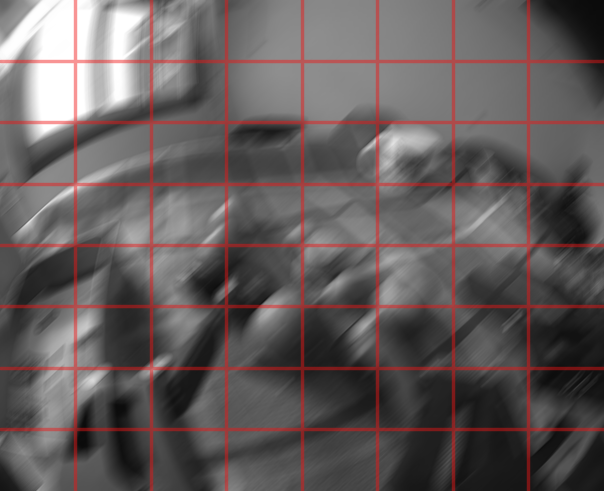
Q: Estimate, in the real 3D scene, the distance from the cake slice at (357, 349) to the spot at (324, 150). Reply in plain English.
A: It comes to 36.9 cm.
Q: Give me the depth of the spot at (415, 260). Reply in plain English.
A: Close to 22.4 cm.
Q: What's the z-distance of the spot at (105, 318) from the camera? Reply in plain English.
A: Depth: 10.9 cm.
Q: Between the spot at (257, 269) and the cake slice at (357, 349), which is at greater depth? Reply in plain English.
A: The spot at (257, 269) is more distant.
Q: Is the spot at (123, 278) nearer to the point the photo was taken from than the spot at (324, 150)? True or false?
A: True.
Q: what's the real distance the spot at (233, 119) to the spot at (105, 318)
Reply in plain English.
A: ~257.5 cm
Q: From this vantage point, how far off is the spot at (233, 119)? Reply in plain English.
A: Around 210.3 cm.
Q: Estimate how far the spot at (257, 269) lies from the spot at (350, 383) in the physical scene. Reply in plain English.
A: roughly 12.8 cm
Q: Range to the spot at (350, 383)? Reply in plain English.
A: The depth is 13.1 cm.
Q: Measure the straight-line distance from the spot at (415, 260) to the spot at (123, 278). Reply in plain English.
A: Straight line: 29.2 cm.
